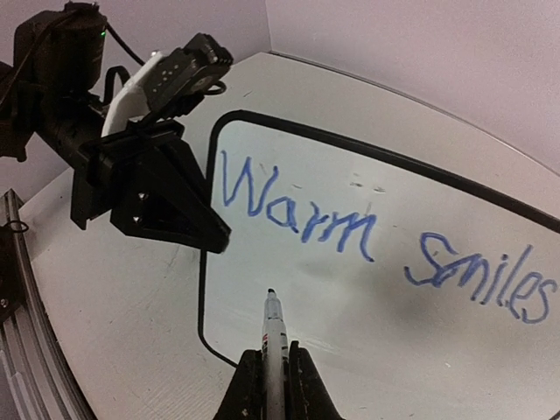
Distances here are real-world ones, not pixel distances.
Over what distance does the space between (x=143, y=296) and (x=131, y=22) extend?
20.21 inches

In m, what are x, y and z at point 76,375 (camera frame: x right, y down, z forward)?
(-0.229, 0.189, 0.263)

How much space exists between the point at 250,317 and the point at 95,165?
0.492ft

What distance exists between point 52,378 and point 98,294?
4.99 inches

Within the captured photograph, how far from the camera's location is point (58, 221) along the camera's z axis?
0.417 m

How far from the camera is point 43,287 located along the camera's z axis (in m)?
0.341

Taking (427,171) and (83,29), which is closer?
(427,171)

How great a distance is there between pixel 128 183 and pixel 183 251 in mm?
192

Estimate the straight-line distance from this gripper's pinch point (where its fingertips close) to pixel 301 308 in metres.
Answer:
0.097

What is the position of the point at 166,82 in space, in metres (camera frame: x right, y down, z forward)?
(-0.060, -0.073, 0.151)

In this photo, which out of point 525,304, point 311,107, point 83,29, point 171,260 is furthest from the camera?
point 311,107

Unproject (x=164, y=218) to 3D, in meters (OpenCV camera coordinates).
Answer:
(-0.076, 0.004, 0.201)

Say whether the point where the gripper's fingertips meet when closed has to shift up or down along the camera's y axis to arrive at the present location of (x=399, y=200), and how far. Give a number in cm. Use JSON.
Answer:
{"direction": "up", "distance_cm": 5.7}

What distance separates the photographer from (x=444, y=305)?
138mm

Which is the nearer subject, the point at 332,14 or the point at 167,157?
the point at 167,157

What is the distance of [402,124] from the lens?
0.471m

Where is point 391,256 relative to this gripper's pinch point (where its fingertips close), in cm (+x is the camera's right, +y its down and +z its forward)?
(5.9, -2.9, 5.3)

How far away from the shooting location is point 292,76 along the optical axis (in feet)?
2.012

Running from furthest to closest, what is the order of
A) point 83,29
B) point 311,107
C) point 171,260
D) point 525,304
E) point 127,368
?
1. point 311,107
2. point 171,260
3. point 127,368
4. point 83,29
5. point 525,304

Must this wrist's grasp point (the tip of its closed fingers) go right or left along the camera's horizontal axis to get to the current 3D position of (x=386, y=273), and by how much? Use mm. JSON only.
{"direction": "right", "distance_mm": 58}

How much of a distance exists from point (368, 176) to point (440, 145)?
375 mm

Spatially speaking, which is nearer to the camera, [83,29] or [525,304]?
[525,304]

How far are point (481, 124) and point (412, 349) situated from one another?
52.3 cm

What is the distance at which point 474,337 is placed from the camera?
13.3 centimetres

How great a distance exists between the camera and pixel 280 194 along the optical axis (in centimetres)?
16.8

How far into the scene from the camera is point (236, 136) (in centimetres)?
17.0

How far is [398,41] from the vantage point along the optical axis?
19.73 inches
